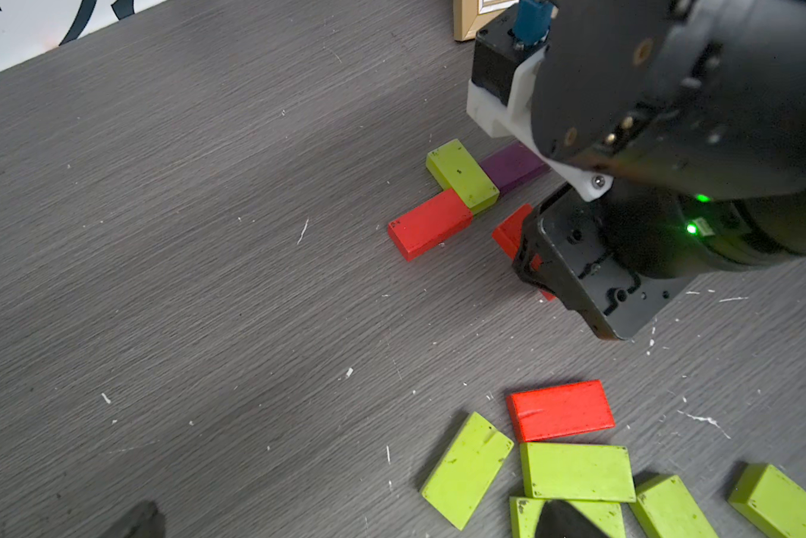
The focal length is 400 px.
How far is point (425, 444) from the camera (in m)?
0.262
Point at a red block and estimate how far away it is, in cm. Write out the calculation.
Position in the image: (565, 410)
Edges: (511, 419), (608, 403)
Apparent span = √((608 − 511)² + (419 − 403)²) = 98 px
Real span ≈ 6.1 cm
Distance from the camera = focal length × real span / apparent span = 400 × 6.1 / 98 = 24.9 cm
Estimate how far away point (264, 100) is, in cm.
38.6
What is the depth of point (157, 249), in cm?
33.2
